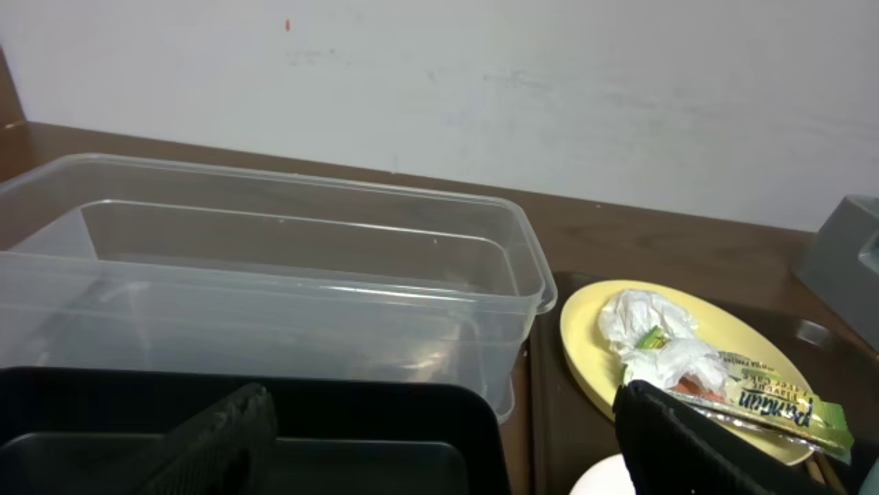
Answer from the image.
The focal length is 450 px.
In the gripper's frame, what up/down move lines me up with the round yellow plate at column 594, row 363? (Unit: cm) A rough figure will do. 16 cm down.
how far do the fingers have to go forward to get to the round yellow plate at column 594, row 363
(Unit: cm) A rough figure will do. About 20 cm.
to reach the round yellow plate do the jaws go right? Yes.
